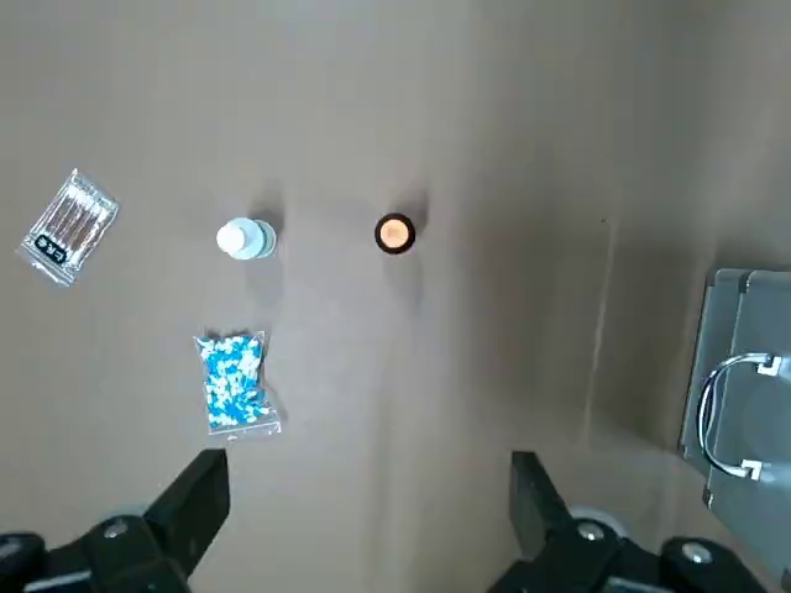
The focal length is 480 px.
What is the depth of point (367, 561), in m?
0.643
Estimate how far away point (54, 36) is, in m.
0.572
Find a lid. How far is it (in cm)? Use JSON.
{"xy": [740, 408], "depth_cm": 45.3}
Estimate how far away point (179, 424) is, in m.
0.626
